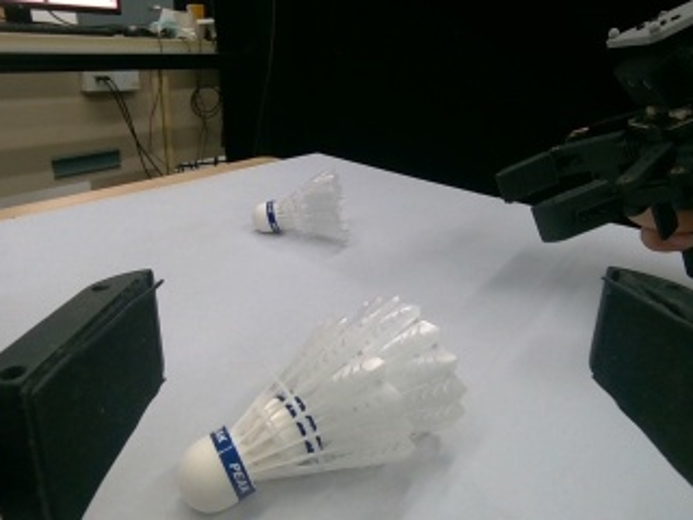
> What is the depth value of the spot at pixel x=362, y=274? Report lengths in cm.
34.9 cm
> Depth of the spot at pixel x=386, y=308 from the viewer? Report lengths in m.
0.189 m
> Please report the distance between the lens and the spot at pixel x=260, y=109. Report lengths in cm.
144.8 cm
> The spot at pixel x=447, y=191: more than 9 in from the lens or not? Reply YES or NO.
YES
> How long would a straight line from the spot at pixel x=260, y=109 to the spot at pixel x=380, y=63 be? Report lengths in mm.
390 mm
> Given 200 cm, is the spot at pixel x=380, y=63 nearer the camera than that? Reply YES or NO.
YES
